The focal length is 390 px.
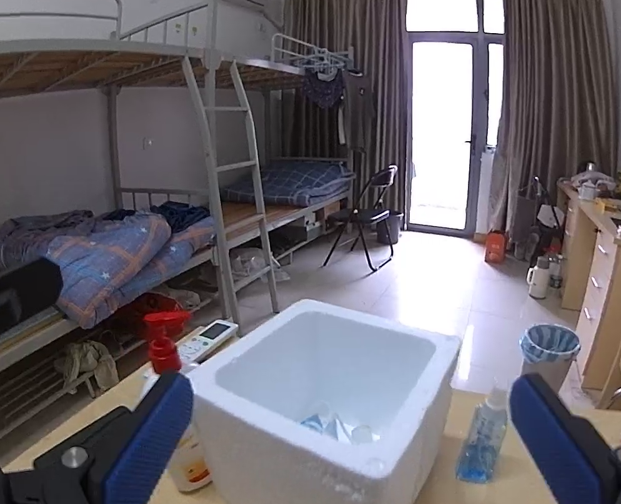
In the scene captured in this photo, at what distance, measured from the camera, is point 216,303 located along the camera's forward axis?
7.652 ft

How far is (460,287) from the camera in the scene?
2.503 metres

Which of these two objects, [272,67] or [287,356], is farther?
[272,67]

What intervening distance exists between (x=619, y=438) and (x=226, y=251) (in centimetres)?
174.2

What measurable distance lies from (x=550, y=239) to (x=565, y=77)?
150.1 centimetres

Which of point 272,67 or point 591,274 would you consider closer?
point 591,274

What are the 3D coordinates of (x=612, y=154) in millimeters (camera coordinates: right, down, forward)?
(2566, -882, 2468)

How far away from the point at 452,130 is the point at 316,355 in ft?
11.516

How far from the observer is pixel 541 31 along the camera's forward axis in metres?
2.498

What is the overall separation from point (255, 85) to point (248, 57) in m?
1.230

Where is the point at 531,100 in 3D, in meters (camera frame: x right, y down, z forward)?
(1.895, -1.354, 2.758)

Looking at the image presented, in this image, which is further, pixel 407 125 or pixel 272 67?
pixel 407 125

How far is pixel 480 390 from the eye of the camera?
1.494m

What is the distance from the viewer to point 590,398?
1275 millimetres

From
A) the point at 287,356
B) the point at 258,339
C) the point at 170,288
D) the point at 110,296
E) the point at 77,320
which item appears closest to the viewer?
the point at 258,339

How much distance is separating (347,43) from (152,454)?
13.000 ft

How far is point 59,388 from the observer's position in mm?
1429

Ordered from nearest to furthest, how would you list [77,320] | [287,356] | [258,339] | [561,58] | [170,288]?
[258,339], [287,356], [77,320], [170,288], [561,58]

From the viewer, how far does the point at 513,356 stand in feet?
5.557

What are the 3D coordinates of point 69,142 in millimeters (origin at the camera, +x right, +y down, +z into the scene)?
(-1567, -709, 2045)

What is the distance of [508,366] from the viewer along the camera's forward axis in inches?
64.17

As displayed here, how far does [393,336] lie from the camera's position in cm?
33.8

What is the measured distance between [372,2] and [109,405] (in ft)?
12.790
